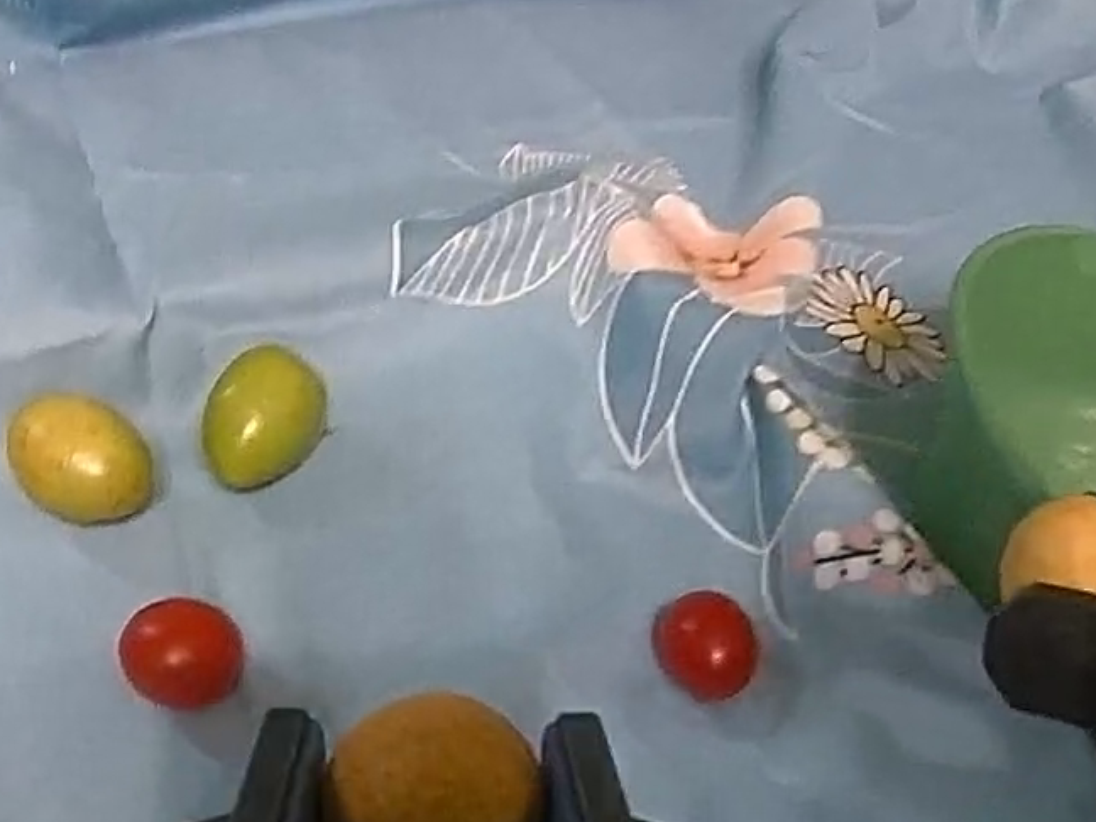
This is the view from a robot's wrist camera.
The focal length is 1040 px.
To pan the camera from the brown round fruit at pixel 437,794 toward the cherry tomato at pixel 183,648, which way should it turn, right or left?
Answer: left
If a push sent the brown round fruit at pixel 437,794 sliding toward the tan round fruit at pixel 1076,542, which direction would it head from the camera's viewpoint, right or left?
Answer: right
If a robot asked for the item further right, in the camera's view, chose wrongly, which did it take, the tan round fruit at pixel 1076,542 or the cherry tomato at pixel 183,648?
Answer: the cherry tomato
If someone said the tan round fruit at pixel 1076,542 is farther from the camera than the cherry tomato at pixel 183,648, would they be right or wrong?
Answer: wrong
